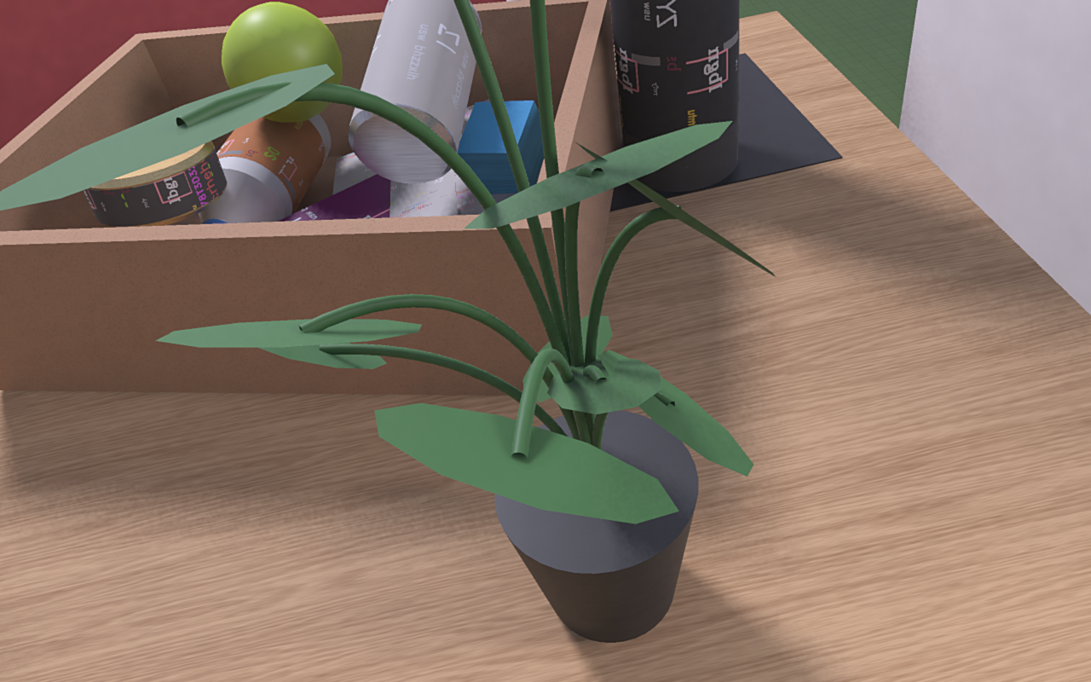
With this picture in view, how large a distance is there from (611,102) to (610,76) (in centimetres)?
1.9

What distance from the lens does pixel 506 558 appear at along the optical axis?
426mm

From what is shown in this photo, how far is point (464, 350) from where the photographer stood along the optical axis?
0.488 meters

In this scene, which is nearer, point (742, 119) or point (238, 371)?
point (238, 371)

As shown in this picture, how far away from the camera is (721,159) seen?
24.95 inches

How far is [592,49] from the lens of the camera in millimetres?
566

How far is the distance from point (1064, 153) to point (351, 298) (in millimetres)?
612

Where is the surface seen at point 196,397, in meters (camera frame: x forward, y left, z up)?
(0.549, 0.225, -0.036)

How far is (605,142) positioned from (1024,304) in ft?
0.953

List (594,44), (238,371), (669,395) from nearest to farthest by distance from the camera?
1. (669,395)
2. (238,371)
3. (594,44)

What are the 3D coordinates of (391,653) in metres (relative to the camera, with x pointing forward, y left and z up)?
(0.396, 0.071, -0.145)

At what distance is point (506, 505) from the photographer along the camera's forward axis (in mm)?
354

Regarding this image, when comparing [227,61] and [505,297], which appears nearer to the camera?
[505,297]

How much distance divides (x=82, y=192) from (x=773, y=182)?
1.694 feet

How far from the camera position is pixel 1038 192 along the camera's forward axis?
2.504 ft

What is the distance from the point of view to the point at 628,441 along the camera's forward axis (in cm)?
37.0

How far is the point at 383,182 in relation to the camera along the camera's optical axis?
630 mm
